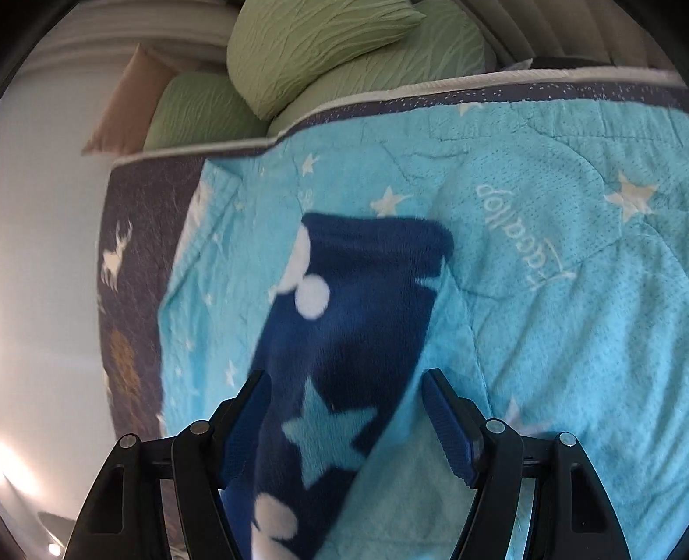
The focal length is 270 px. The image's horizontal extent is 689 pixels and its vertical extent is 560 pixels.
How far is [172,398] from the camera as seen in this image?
0.52 m

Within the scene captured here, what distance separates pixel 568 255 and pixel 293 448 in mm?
136

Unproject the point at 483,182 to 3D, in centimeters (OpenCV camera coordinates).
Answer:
(6.0, -4.4, 10.2)

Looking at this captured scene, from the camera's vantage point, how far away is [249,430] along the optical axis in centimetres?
8.3

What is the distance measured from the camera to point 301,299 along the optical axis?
141 mm

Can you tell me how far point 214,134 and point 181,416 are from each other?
0.72m

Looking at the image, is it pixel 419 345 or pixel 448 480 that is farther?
pixel 419 345

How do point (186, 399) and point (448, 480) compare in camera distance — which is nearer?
point (448, 480)

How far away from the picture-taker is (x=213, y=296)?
46.8 cm

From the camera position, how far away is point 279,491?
97 millimetres

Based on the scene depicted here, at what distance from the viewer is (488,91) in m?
0.11

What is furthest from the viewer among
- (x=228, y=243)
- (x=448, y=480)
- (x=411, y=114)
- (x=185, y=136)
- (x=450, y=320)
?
(x=185, y=136)

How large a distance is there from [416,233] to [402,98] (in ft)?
0.48

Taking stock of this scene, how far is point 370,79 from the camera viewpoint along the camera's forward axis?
0.24 m

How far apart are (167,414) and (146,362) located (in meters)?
0.17

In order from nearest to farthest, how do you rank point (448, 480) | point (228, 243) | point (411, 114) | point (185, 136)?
1. point (448, 480)
2. point (411, 114)
3. point (228, 243)
4. point (185, 136)

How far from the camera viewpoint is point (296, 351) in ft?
0.42

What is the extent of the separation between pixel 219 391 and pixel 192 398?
0.31 meters

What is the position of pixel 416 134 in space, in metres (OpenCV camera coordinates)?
(0.044, -0.091, 0.147)

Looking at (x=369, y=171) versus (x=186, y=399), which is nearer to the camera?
(x=369, y=171)

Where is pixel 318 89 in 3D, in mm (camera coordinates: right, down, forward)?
(-41, -297, 343)

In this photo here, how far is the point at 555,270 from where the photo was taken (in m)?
0.07

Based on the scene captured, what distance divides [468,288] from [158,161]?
78.8 cm
